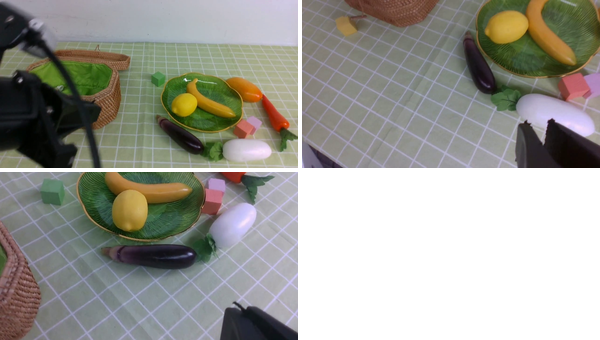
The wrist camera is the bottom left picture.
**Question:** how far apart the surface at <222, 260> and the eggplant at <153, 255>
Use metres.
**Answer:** Going straight from the surface at <222, 260> to the eggplant at <153, 255> covers 0.162 m.

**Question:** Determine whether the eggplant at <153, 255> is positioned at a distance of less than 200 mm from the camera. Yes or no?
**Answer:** no

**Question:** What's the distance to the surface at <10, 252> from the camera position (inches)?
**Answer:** Looking through the camera, the surface at <10, 252> is about 12.3 in away.

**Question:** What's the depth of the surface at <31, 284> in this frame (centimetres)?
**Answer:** The surface at <31, 284> is at a depth of 35.1 cm.

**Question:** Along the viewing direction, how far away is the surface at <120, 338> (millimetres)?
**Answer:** In this image, the depth of the surface at <120, 338> is roughly 404 mm.

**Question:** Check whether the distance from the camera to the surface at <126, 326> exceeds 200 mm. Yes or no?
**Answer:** yes

